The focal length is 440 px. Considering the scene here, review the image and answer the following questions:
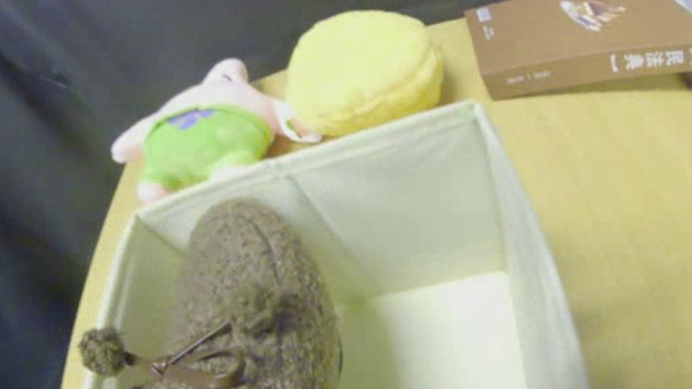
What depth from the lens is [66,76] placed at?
70.3 centimetres

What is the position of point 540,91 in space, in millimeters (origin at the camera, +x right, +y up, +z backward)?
(187, 123, -389)

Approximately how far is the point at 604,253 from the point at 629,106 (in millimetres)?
184

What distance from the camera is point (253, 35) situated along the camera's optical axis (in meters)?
0.69

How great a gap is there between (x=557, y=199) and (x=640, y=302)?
4.44 inches

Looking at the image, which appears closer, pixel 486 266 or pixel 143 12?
pixel 486 266

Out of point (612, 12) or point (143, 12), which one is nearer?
point (612, 12)

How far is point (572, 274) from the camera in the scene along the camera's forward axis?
274 mm

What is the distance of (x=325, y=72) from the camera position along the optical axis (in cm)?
39.3

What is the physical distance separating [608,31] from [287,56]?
1.704 ft

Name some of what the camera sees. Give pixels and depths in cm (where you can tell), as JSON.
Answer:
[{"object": "brown book", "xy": [588, 38], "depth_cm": 35.3}, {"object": "green-and-pink plush toy", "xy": [203, 138], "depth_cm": 43.5}, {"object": "yellow table", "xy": [677, 225], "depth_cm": 26.0}, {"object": "open white fabric storage box", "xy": [549, 318]}, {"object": "round yellow cushion", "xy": [364, 71], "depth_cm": 37.8}, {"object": "brown knitted shoe", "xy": [249, 318]}]

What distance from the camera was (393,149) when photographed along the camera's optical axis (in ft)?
0.67

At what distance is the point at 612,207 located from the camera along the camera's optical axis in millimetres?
293

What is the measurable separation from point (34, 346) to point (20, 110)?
524 millimetres

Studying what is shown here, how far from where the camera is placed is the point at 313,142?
47.1 centimetres

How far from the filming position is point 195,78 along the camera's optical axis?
0.74 meters

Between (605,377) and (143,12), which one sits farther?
(143,12)

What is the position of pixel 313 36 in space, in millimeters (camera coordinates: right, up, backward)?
(-30, 188, -425)
